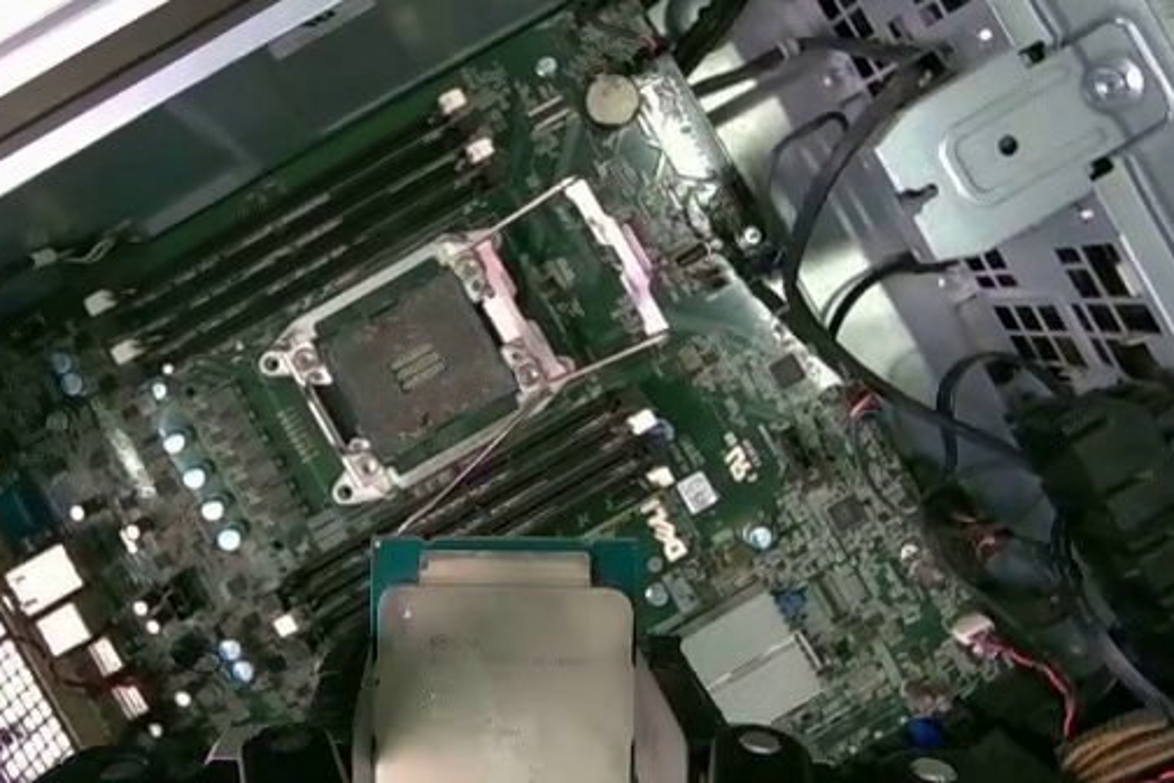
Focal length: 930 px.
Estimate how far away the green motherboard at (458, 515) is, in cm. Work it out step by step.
Actual span ~ 28.2 cm
Endpoints: (120, 693), (792, 341)
Span in pixels = sqrt((792 - 120)**2 + (693 - 341)**2) = 759 px
Depth = focal length * actual span / span in pixels = 930 * 28.2 / 759 = 34.6 cm
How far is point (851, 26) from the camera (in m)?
0.349
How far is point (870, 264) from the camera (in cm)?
36.7
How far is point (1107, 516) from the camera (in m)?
0.280
